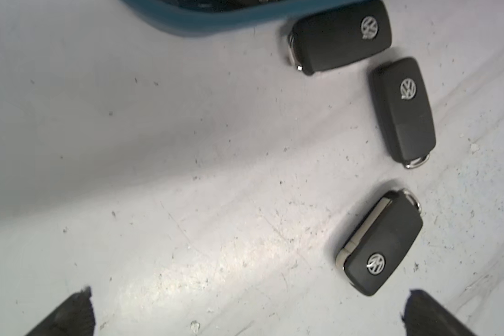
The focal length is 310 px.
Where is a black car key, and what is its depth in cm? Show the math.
Pixel: (398, 83)
Opposite edges: (379, 121), (430, 107)
Size in pixels = sqrt((430 - 379)**2 + (121 - 107)**2) = 53 px
True size ~ 3.5 cm
Depth = focal length * true size / size in pixels = 310 * 3.5 / 53 = 20.5 cm
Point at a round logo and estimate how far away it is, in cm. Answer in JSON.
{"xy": [376, 260], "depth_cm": 19.8}
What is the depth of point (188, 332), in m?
0.180
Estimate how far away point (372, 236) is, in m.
0.197
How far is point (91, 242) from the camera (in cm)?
16.2
